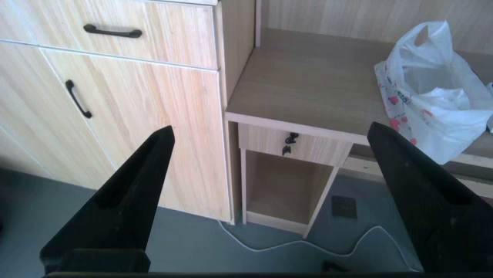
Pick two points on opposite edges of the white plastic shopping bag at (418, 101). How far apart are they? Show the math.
True size ~ 22.8 cm
Opposite edges: (389, 120), (471, 69)
Apparent size = sqrt((471 - 389)**2 + (120 - 69)**2) = 97 px
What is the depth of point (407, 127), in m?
0.54
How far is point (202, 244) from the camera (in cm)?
105.3
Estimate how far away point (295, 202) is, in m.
1.04
